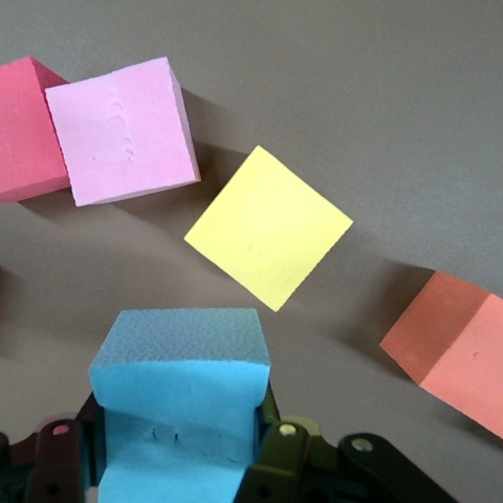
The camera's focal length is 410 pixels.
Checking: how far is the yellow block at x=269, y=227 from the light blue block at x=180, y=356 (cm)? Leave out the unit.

9.7

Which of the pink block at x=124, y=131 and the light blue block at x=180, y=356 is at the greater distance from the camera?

pink block

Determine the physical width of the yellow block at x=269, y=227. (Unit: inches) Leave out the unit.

2.4

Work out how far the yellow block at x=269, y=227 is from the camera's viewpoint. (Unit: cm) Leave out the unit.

20.4

